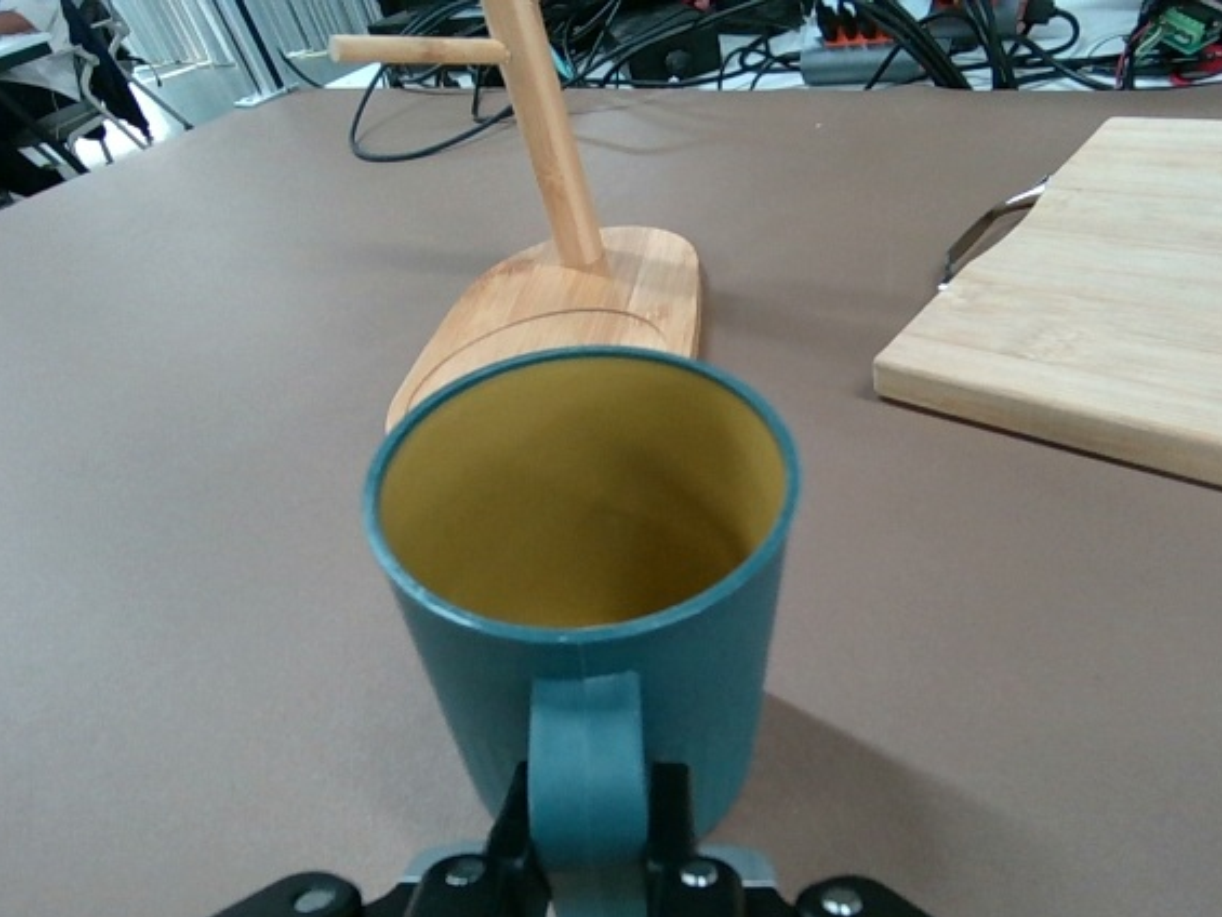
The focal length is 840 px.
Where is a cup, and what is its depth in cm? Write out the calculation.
Position in the image: (576, 509)
Edges: (524, 358), (719, 818)
Size in pixels = √((719 - 524)² + (818 - 358)²) = 500 px
True size ≈ 11.6 cm
Distance from the camera = focal length · true size / size in pixels = 840 · 11.6 / 500 = 19.5 cm
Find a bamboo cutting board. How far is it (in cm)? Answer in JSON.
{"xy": [1114, 334], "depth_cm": 29.2}
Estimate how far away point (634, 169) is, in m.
0.567
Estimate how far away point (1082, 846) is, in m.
0.186
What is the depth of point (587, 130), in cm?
65.5
